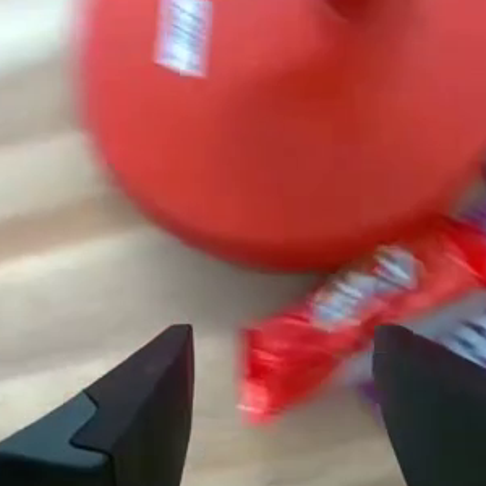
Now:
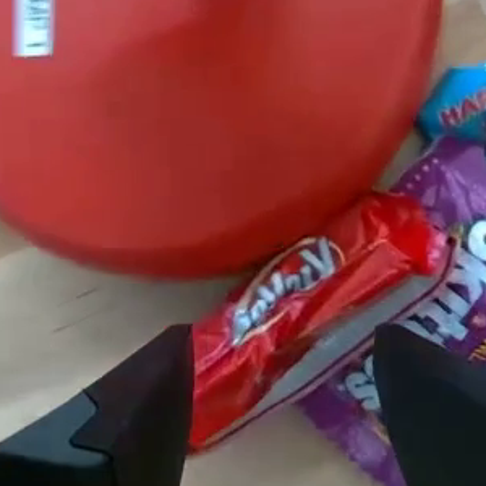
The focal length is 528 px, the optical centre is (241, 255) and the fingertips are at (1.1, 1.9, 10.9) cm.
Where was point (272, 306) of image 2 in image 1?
[360, 300]
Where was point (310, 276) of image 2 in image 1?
[391, 280]
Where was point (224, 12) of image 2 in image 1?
[347, 57]
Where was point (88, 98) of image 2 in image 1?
[224, 107]
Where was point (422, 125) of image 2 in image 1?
out of view
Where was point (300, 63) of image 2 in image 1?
[403, 106]
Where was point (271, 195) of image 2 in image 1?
[366, 209]
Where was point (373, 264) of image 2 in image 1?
[447, 277]
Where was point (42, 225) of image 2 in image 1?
[171, 211]
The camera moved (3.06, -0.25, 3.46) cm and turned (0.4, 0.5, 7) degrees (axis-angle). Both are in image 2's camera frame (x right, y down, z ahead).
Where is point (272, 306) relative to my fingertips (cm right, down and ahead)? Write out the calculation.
In image 1: (360, 300)
Lens distortion: small
Corrected for the turn = (360, 300) rotated by (-0.4, -0.5, -7) degrees = (360, 289)
Parallax in x = 360 - 272 = 88 px
Pixels from centre = 360 - 241 = 119 px
Depth = (focal length · move right - pixels from centre · move ahead) / parallax = (528 · 3.06 - 119 · 3.46) / 88 = (1615.68 - 411.74) / 88 = 1203.94 / 88 = 13.7 cm
Right of the camera = (x - centre x) · depth / focal length = (272 - 241) · 13.7 / 528 = 0.8 cm
Down from the camera = (y - centre y) · depth / focal length = (306 - 255) · 13.7 / 528 = 1.3 cm
From the fingertips = (right, down, depth) - fingertips = (0.8, 1.3, 13.7) - (1.1, 1.9, 10.9) = (-0.3, -0.6, 2.8) cm
Between the fingers? no
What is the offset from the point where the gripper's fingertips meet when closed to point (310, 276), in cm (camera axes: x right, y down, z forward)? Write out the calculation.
In image 1: (391, 280)
Lens distortion: small
Corrected for the turn = (391, 280) rotated by (-0.4, -0.5, -7) degrees = (388, 265)
Parallax in x = 388 - 310 = 78 px
Pixels from centre = 388 - 241 = 147 px
Depth = (focal length · move right - pixels from centre · move ahead) / parallax = (528 · 3.06 - 147 · 3.46) / 78 = (1615.68 - 508.62) / 78 = 1107.06 / 78 = 14.2 cm
Right of the camera = (x - centre x) · depth / focal length = (310 - 241) · 14.2 / 528 = 1.9 cm
Down from the camera = (y - centre y) · depth / focal length = (276 - 255) · 14.2 / 528 = 0.6 cm
From the fingertips = (right, down, depth) - fingertips = (1.9, 0.6, 14.2) - (1.1, 1.9, 10.9) = (0.8, -1.3, 3.3) cm
Between the fingers? no
